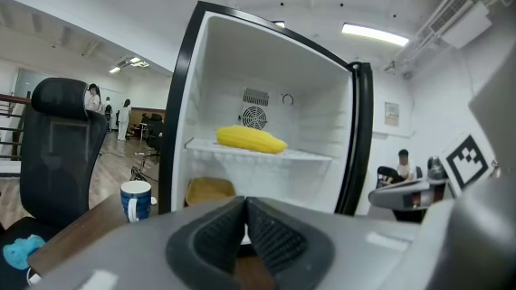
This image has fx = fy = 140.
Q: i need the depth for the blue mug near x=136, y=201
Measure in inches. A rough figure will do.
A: about 10 in
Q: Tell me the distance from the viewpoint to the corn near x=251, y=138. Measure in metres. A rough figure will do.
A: about 0.29 m
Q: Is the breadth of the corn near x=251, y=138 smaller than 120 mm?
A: yes
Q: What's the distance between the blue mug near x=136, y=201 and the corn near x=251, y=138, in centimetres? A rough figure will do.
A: about 30 cm
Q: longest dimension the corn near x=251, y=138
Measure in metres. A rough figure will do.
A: about 0.16 m
